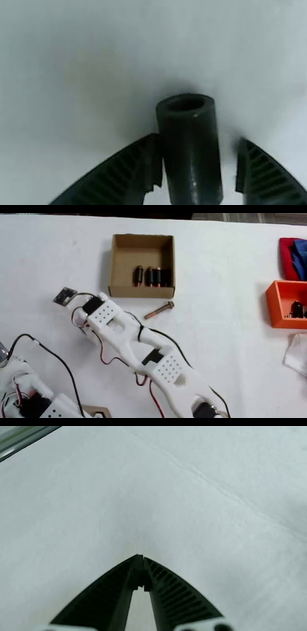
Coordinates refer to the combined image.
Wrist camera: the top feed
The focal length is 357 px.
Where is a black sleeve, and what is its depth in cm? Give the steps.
Position in the image: (191, 143)
Opposite edges: (163, 156), (219, 150)
Apparent size = sqrt((219 - 163)^2 + (156 - 150)^2) = 56 px
Actual size: about 2.0 cm
Distance = focal length * actual size / apparent size = 357 * 2.0 / 56 = 12.8 cm
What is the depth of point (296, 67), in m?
0.14
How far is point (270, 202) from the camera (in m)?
0.10
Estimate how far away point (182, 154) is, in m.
0.12
